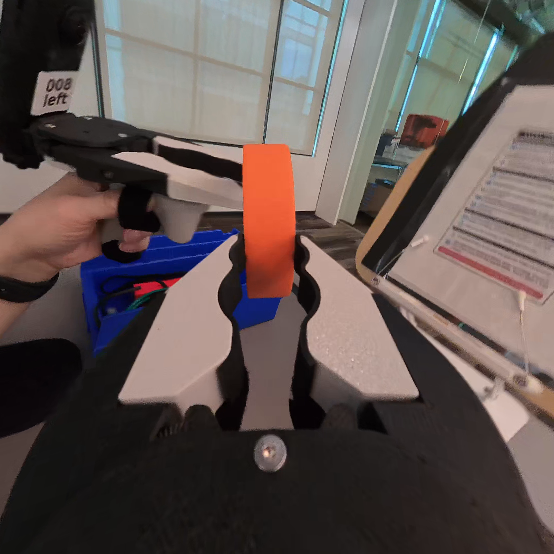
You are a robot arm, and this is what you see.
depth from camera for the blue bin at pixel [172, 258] ~0.548 meters
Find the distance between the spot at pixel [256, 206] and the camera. ~0.130 meters
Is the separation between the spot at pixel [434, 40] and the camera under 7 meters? yes
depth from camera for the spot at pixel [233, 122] ~2.751 meters
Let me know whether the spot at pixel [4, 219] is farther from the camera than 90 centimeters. yes
